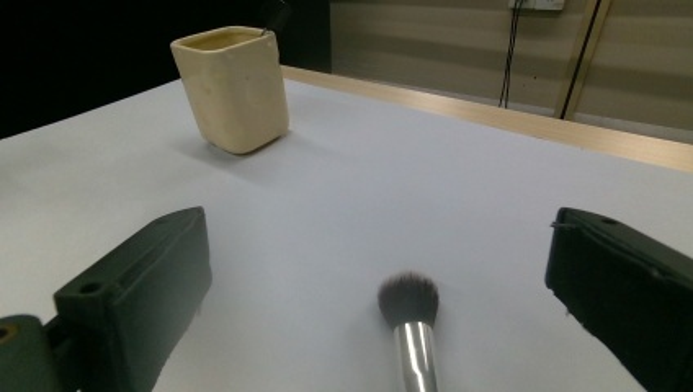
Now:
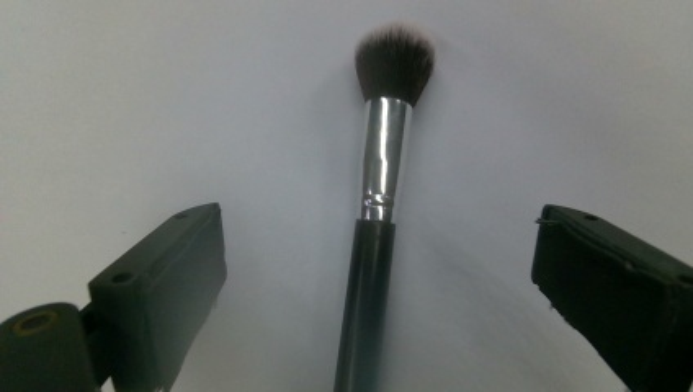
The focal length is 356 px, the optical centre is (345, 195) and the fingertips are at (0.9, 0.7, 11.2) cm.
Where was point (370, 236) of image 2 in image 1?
out of view
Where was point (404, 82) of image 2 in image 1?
[422, 307]
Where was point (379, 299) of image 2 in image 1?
out of view
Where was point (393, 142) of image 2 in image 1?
[424, 358]
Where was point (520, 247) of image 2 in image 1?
out of view
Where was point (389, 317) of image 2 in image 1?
out of view
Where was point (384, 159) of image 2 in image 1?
[418, 372]
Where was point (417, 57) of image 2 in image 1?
[427, 291]
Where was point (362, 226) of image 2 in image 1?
out of view
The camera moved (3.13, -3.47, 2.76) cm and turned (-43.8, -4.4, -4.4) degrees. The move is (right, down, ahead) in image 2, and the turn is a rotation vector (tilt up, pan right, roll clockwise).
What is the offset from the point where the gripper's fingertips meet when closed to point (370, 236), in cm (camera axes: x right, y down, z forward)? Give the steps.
In image 1: out of view, so can't triangulate
Depth by eye ~ 14.2 cm
Right of the camera = (x - centre x) * depth / focal length = (370 - 345) * 14.2 / 356 = 1.0 cm
Down from the camera = (y - centre y) * depth / focal length = (236 - 195) * 14.2 / 356 = 1.6 cm
From the fingertips = (right, down, depth) - fingertips = (1.0, 1.6, 14.2) - (0.9, 0.7, 11.2) = (0.1, 0.9, 3.0) cm
Between the fingers? no
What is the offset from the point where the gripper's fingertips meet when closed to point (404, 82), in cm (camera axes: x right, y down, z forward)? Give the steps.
In image 1: (422, 307)
Lens distortion: small
Without the rotation = (422, 307) rotated by (43.8, 4.4, 4.4) degrees = (460, 26)
Shift in x = 460 - 404 = 56 px
Pixels from centre = 460 - 345 = 115 px
Depth = (focal length * move right - pixels from centre * move ahead) / shift = (356 * 3.13 - 115 * 2.76) / 56 = (1114.28 - 317.4) / 56 = 796.88 / 56 = 14.2 cm
Right of the camera = (x - centre x) * depth / focal length = (404 - 345) * 14.2 / 356 = 2.4 cm
Down from the camera = (y - centre y) * depth / focal length = (82 - 195) * 14.2 / 356 = -4.5 cm
From the fingertips = (right, down, depth) - fingertips = (2.4, -4.5, 14.2) - (0.9, 0.7, 11.2) = (1.5, -5.2, 3.0) cm
Between the fingers? no
